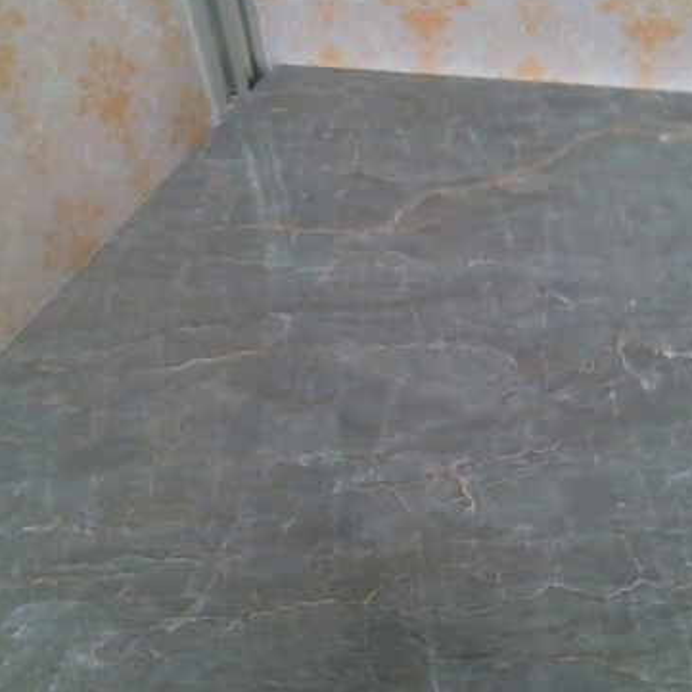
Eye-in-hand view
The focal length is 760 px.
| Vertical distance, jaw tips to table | 13.6 centimeters |
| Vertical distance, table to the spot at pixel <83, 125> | 2.4 centimeters |
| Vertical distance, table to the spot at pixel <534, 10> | 3.2 centimeters |
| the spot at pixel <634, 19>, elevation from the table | 2.9 centimeters |
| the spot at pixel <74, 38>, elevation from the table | 6.8 centimeters |
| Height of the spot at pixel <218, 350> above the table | 0.0 centimeters |
